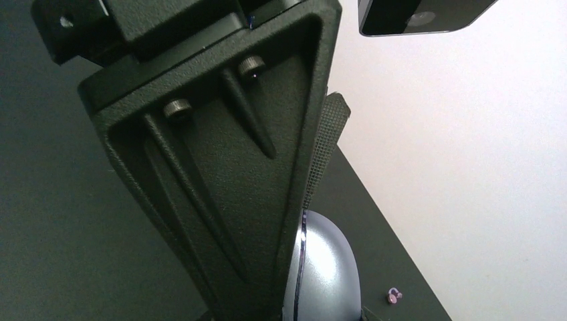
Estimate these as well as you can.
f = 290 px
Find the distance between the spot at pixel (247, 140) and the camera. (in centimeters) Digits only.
7.9
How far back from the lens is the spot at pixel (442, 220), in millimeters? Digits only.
636
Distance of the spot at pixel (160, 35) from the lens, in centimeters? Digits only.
6.7
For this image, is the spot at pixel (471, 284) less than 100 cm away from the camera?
Yep.
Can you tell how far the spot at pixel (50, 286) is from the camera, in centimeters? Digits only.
27.0
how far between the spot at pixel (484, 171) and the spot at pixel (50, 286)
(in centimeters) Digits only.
70.4
